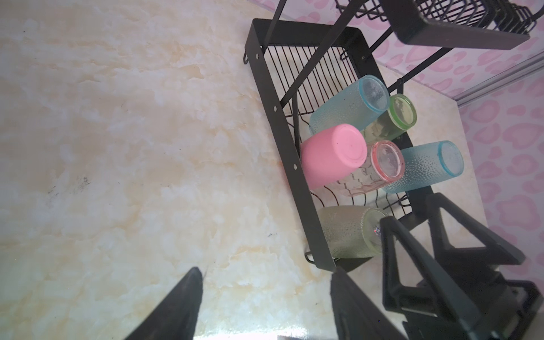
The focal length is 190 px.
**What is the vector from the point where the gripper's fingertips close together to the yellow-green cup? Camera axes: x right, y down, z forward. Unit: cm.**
(10.6, 2.6, 15.0)

